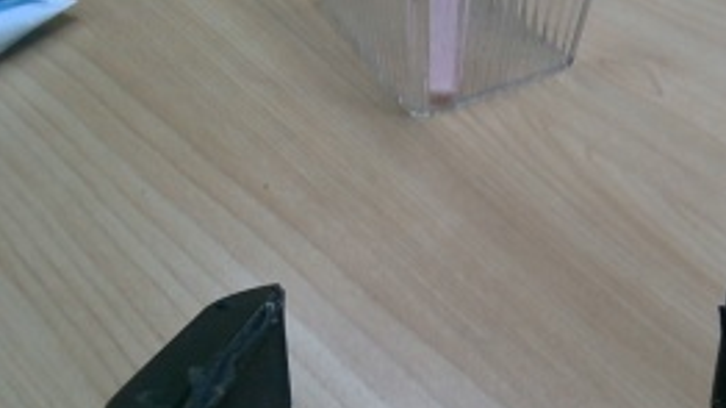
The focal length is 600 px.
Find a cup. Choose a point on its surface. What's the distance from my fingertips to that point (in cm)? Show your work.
Where the fingertips would meet: pixel (497, 331), depth ~ 11.2 cm
Cup: pixel (475, 23), depth ~ 21.3 cm
Forward = object depth - fingertip depth = 21.3 - 11.2 = 10.1 cm
Right of the fingertips ~ 0.0 cm
Down from the fingertips ~ -10.2 cm
Straight-line distance = sqrt(forward**2 + right**2 + down**2) = sqrt(10.1**2 + 0.0**2 + (-10.2)**2) = 14.4 cm
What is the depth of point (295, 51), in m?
0.26
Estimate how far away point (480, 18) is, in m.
0.21
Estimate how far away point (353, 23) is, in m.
0.25
